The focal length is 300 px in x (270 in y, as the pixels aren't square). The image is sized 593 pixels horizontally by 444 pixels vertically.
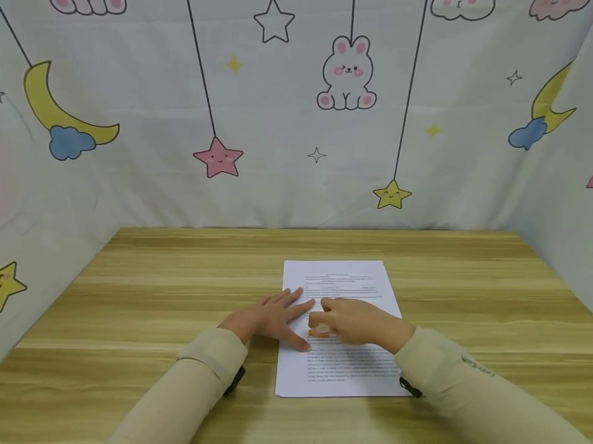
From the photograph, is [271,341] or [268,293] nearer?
[271,341]

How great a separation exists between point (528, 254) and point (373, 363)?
0.485 metres

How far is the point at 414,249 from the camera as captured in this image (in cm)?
70.5

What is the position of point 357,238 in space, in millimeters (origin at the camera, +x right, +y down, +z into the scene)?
(153, 46, 755)

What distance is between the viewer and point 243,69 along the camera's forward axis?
56.3cm

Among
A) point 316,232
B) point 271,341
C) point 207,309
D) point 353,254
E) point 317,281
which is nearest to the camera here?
point 271,341

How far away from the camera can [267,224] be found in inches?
30.58

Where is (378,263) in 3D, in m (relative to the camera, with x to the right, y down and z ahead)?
(0.180, 0.102, 0.657)

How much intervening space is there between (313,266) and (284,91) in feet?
1.318

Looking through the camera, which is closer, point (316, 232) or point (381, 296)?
point (381, 296)

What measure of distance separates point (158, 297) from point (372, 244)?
48.1cm

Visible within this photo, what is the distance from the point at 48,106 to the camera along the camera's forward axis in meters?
0.575

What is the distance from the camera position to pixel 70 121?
2.003 ft

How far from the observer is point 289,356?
480 mm

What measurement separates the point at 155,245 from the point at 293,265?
335 millimetres

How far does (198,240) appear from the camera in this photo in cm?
73.9

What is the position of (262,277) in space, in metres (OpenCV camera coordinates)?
(-0.069, 0.127, 0.627)

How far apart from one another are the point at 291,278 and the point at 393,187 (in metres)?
0.341

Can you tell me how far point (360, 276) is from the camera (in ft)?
2.058

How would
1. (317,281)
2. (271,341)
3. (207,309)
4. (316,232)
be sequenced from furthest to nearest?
(316,232) > (317,281) > (207,309) > (271,341)

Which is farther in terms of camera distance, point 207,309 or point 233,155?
point 233,155

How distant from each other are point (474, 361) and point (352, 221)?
472mm

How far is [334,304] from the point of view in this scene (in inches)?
18.39
